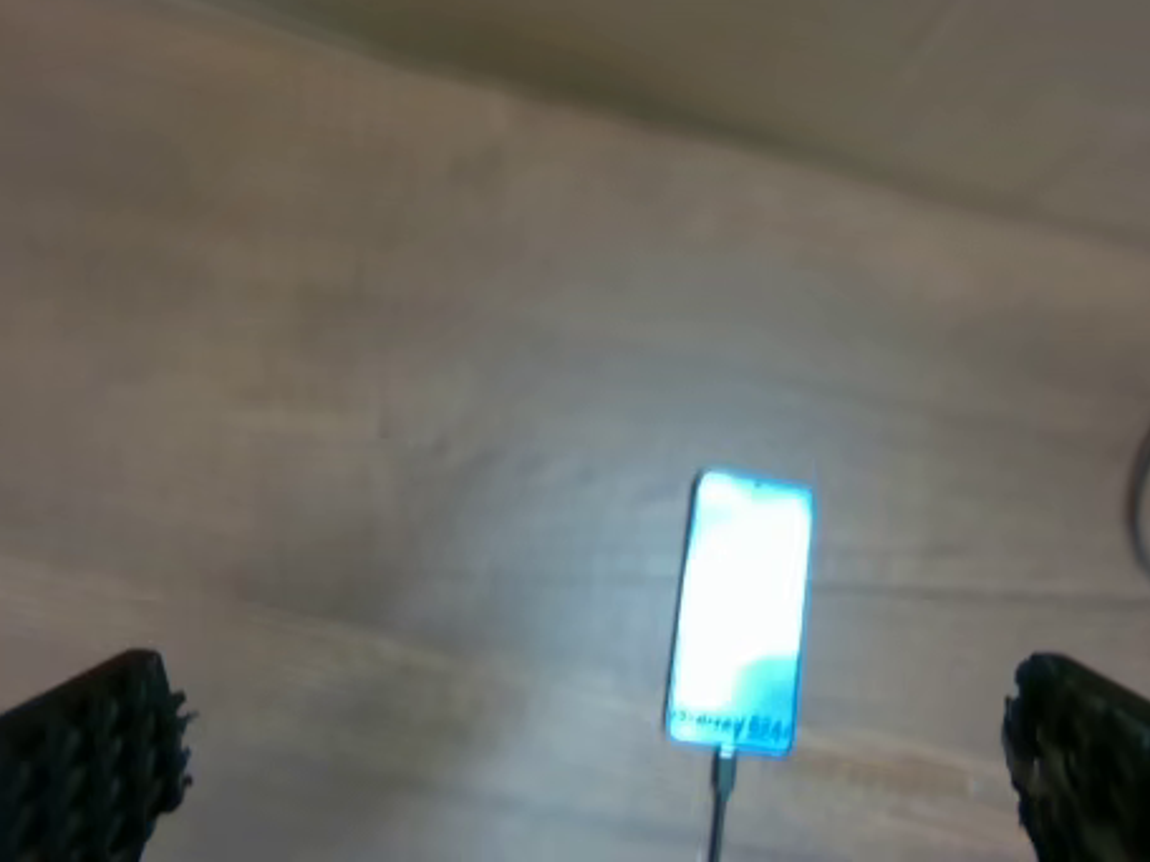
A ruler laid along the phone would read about 16.3 centimeters.
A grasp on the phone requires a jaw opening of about 7.5 centimeters.
